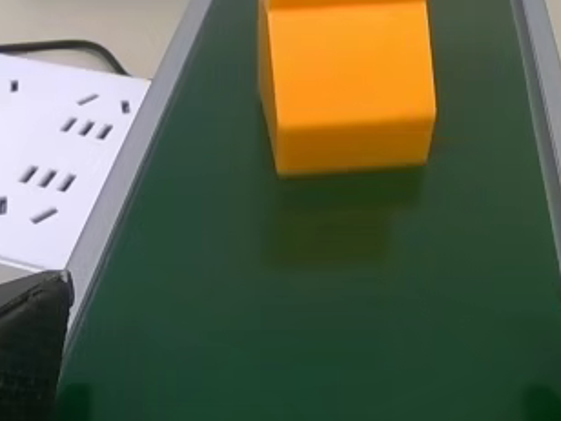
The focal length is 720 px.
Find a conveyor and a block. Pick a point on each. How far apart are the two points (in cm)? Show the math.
Conveyor: at (352, 387), depth: about 10.6 cm
Block: at (346, 13), depth: about 13.5 cm
Gap in the image plane: about 6.4 cm
Depth gap = 13.5 - 10.6 = 2.9 cm
Straight-line distance = sqrt(gap in the image plane^2 + depth gap^2) = sqrt(6.4^2 + 2.9^2) = 7.0 cm
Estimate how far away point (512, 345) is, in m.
0.111
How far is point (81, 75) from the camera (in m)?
0.253
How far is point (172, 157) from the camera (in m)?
0.146
